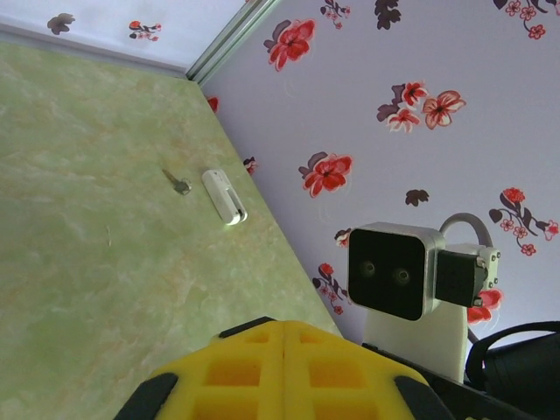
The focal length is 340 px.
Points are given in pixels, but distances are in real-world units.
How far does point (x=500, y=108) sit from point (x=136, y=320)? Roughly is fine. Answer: Close to 25 inches.
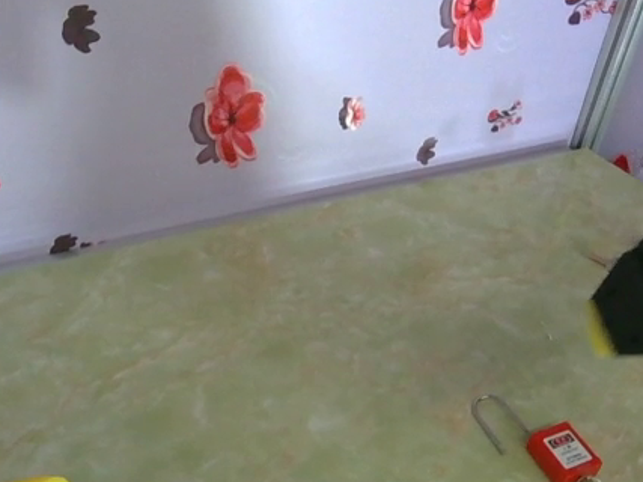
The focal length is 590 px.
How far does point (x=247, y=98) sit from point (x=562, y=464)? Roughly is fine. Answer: Close to 20 inches.
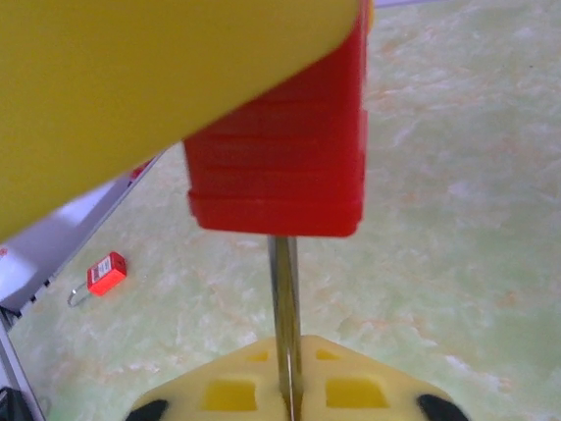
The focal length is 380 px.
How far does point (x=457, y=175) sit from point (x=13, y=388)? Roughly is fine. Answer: Close to 22 inches.
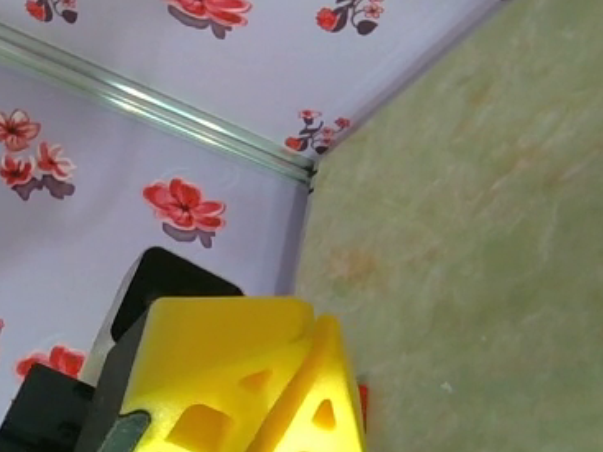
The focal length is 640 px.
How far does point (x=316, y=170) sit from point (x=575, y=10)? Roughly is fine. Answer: Close to 18 inches.
